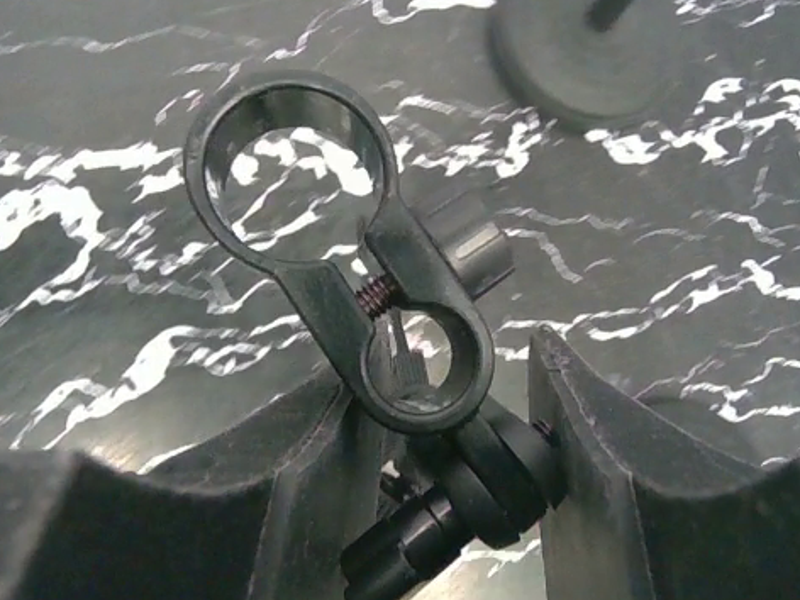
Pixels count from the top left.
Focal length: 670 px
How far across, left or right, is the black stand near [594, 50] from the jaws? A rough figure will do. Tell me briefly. Something like 0.07 m to the right.
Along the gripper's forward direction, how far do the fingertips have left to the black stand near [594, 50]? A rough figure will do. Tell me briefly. Roughly 0.24 m ahead of the tips.
